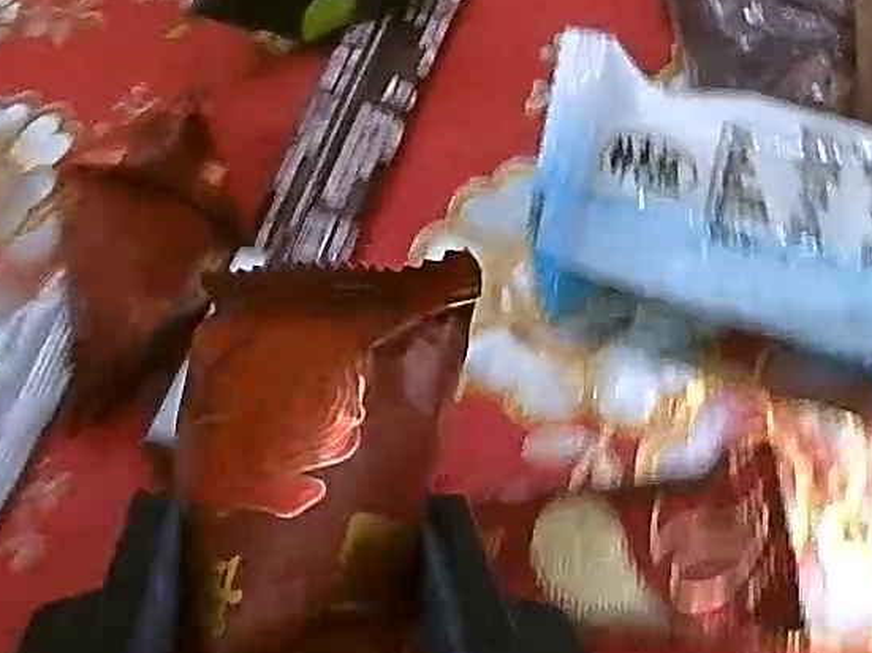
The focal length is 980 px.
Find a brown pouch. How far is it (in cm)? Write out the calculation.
Location: (326, 377)
Endpoints: (183, 508), (418, 544)
Size in pixels = √((418 - 183)² + (544 - 508)²) = 238 px
Actual size ≈ 2.8 cm
Depth = focal length × actual size / size in pixels = 980 × 2.8 / 238 = 11.5 cm
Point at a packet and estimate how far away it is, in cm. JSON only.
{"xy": [845, 241], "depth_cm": 12.8}
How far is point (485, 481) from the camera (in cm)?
16.4
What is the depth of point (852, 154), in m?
0.126
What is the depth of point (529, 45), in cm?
20.2
